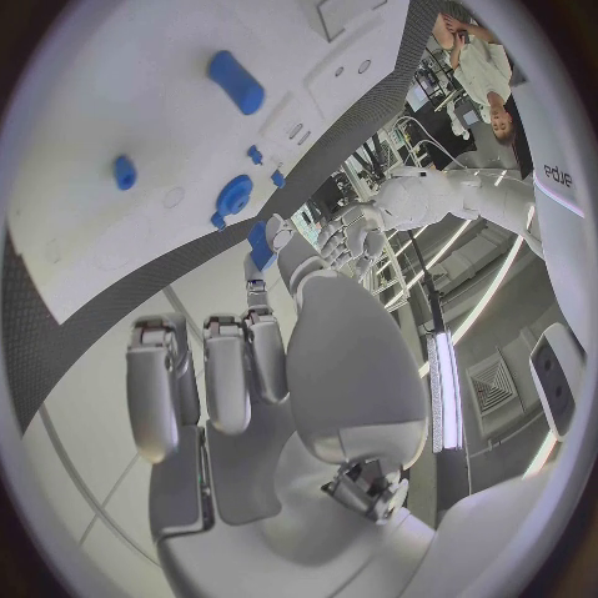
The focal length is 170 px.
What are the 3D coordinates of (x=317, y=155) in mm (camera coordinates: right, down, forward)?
(48, -280, 355)

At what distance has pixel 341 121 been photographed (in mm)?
270

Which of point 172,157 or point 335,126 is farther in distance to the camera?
point 335,126

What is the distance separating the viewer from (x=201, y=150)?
0.374 ft

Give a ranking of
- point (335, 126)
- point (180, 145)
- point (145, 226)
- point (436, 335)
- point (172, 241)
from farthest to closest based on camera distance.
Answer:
point (436, 335)
point (335, 126)
point (172, 241)
point (145, 226)
point (180, 145)

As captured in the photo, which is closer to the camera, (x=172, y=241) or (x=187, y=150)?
(x=187, y=150)

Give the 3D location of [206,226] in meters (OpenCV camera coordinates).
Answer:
(-0.150, -0.095, 0.240)

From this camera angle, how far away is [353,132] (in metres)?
0.369

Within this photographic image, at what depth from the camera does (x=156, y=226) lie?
0.138 meters

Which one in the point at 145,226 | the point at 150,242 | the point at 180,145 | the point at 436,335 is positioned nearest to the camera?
the point at 180,145

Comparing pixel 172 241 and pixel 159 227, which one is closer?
pixel 159 227

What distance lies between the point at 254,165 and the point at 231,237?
219 millimetres

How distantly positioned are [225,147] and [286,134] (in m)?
0.091

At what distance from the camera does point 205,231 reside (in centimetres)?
25.0

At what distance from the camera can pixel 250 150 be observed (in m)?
0.169

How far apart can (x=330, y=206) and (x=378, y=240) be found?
1.873 metres

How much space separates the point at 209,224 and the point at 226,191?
0.069m

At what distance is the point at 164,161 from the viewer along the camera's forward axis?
3.51 inches

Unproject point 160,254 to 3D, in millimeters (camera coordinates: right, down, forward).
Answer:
(-190, -50, 181)

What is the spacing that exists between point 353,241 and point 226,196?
0.226m

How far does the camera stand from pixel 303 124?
187 millimetres

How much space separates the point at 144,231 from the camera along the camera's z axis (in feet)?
0.407

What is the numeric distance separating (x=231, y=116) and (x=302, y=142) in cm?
16.2
